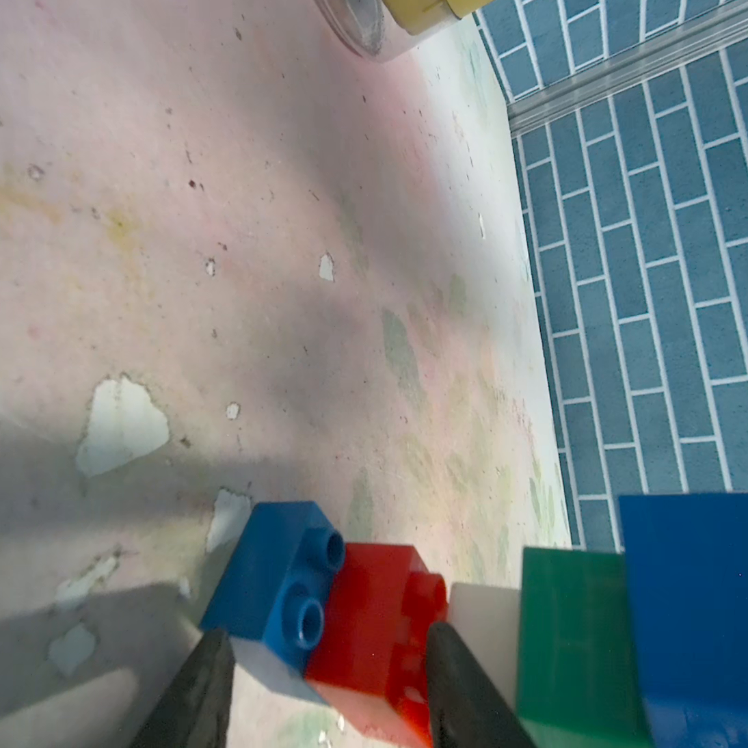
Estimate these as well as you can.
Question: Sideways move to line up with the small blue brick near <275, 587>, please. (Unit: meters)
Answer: 0.011 meters to the left

